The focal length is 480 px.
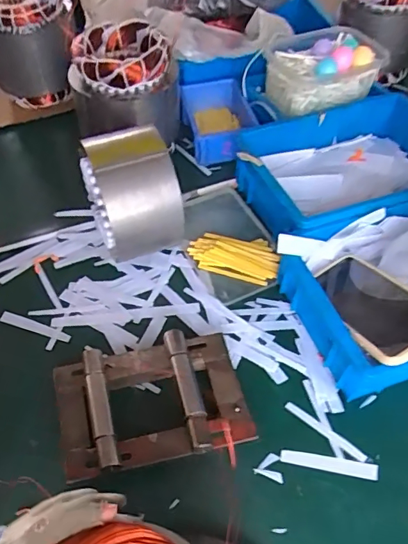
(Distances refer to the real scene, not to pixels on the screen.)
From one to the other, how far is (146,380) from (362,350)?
239 mm

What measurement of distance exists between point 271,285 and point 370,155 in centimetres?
26.0

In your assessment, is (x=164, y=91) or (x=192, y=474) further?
(x=164, y=91)

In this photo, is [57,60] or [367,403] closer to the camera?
[367,403]

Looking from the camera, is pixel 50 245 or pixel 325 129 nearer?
pixel 50 245

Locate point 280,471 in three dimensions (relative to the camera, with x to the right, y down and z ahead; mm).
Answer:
(79, 211, 483)

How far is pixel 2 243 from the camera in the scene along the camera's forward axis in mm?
696

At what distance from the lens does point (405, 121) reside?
0.77 metres

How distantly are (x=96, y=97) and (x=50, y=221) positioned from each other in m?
0.18

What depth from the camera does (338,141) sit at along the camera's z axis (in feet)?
2.57

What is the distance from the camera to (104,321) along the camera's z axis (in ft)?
1.98

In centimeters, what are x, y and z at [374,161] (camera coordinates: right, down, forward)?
(24.2, -15.1, 73.2)

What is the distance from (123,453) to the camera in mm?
470

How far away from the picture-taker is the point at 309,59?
0.78 m

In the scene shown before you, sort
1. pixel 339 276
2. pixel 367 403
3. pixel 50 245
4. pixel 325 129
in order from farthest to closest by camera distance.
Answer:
pixel 325 129
pixel 50 245
pixel 339 276
pixel 367 403

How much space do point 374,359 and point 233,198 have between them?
1.140 ft

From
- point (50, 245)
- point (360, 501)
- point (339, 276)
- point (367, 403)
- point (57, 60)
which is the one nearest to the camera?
point (360, 501)

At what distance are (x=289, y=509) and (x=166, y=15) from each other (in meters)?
0.76

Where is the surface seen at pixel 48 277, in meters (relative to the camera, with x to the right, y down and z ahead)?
(-0.212, 0.011, 0.643)

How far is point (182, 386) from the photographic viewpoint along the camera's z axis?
499 mm

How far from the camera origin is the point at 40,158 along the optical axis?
83.1cm

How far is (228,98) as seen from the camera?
0.84 metres

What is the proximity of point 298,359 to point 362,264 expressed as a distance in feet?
0.44
